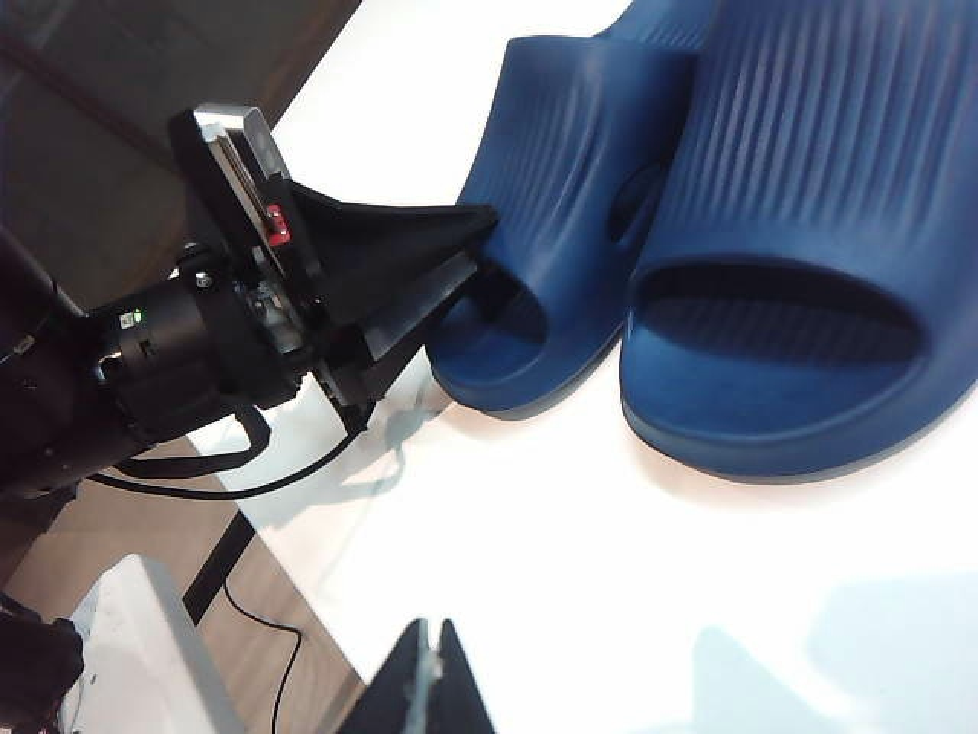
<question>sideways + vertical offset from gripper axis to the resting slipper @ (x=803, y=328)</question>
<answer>10.2 cm right / 2.3 cm down.</answer>
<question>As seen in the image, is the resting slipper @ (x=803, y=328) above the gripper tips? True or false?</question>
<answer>True.</answer>
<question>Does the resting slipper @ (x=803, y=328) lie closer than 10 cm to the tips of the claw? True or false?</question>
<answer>False.</answer>
